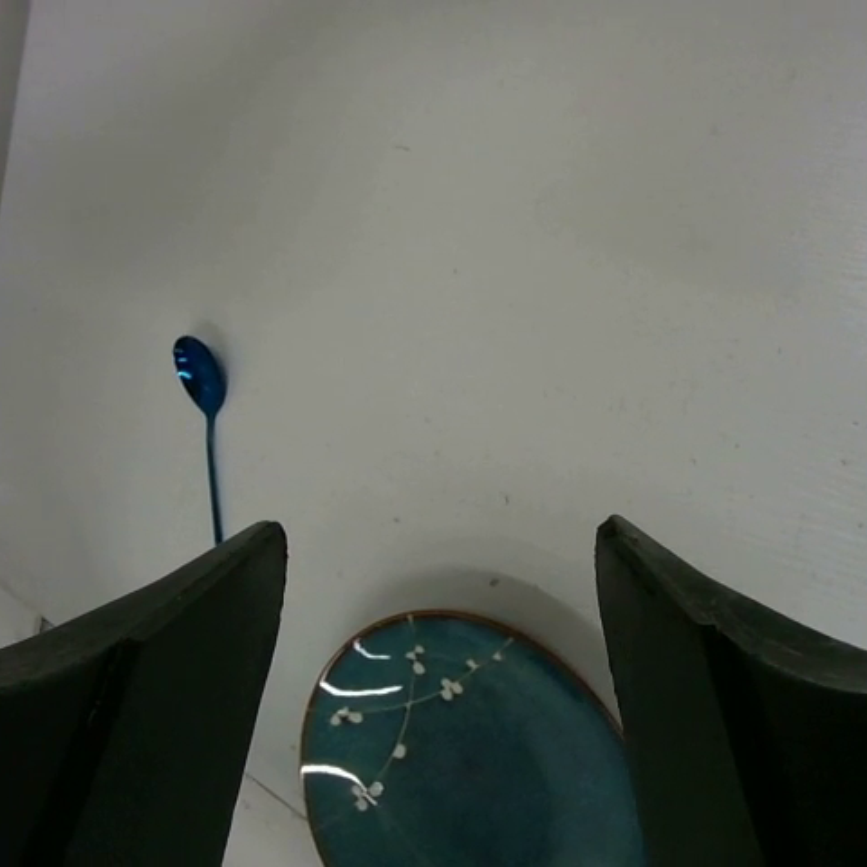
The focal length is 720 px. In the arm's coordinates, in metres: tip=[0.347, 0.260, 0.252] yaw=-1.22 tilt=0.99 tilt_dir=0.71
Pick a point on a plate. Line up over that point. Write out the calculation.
Plate: pixel (457, 748)
Going straight down, the gripper lands at: (677, 487)
Gap right in the image ≈ -0.123 m
Gap up in the image ≈ -0.148 m
Image right, in the arm's axes = (cos(yaw), sin(yaw)) = (cos(-1.22), sin(-1.22)) = (0.344, -0.939)
Image up, in the arm's axes = (-sin(yaw), cos(yaw)) = (0.939, 0.344)
Move = gap right × image right + gap up × image up = -0.123 × (0.344, -0.939) + (-0.148) × (0.939, 0.344) = (-0.181, 0.065) m
Goal = tip + move = (0.347, 0.260) + (-0.181, 0.065) = (0.166, 0.325) m
Length of the move = √((-0.181)² + 0.065²) = 0.192 m
Already lined up (within 0.02 m)? 0.192 ≥ 0.02, so no
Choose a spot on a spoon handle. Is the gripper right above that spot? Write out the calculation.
Spoon handle: pixel (214, 486)
Going straight down, the gripper lands at: (677, 487)
Gap right in the image ≈ -0.314 m
Gap up in the image ≈ -0.002 m
Image right, in the arm's axes = (cos(yaw), sin(yaw)) = (cos(-1.22), sin(-1.22)) = (0.344, -0.939)
Image up, in the arm's axes = (-sin(yaw), cos(yaw)) = (0.939, 0.344)
Move = gap right × image right + gap up × image up = -0.314 × (0.344, -0.939) + (-0.002) × (0.939, 0.344) = (-0.110, 0.294) m
Goal = tip + move = (0.347, 0.260) + (-0.110, 0.294) = (0.237, 0.554) m
Length of the move = √((-0.110)² + 0.294²) = 0.314 m
Lined up (within 0.02 m)? 0.314 ≥ 0.02, so no
